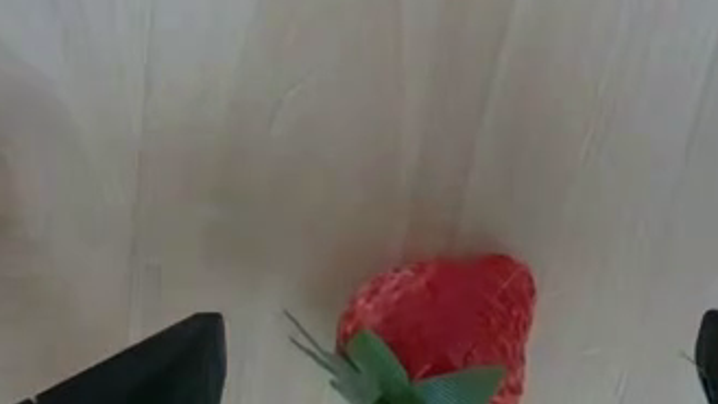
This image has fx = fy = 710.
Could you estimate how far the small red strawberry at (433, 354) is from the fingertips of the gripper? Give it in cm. About 0.3 cm from the small red strawberry at (433, 354).
